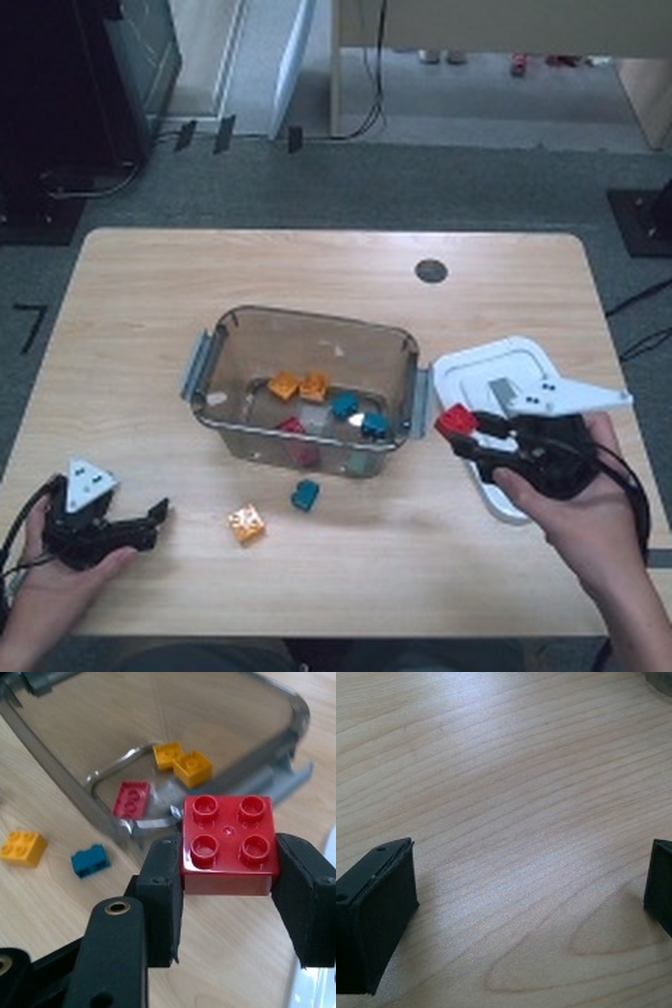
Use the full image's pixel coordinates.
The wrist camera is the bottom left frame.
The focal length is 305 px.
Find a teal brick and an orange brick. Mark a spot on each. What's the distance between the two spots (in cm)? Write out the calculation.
Teal brick: pixel (90, 860), depth ≈ 28.4 cm
Orange brick: pixel (23, 846), depth ≈ 29.2 cm
Offset in the image plane ≈ 6.9 cm
Depth offset = 29.2 − 28.4 = 0.8 cm
Straight-line distance = √(offset in the image plane² + depth offset²) = √(6.9² + 0.8²) = 6.9 cm
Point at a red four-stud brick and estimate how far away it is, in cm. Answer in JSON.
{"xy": [230, 843], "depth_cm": 9.1}
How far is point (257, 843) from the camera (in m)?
0.091
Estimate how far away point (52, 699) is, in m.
0.297
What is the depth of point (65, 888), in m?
0.288
